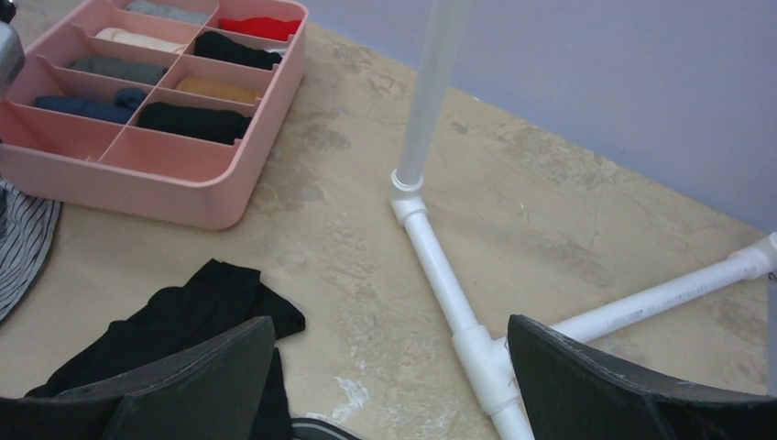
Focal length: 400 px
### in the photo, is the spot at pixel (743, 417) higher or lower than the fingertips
lower

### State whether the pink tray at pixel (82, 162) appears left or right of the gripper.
left

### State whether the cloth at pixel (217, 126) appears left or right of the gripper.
left

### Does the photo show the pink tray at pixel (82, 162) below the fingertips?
no

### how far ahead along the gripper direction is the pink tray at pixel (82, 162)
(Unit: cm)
19.1

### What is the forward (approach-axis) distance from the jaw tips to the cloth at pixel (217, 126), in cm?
28.2

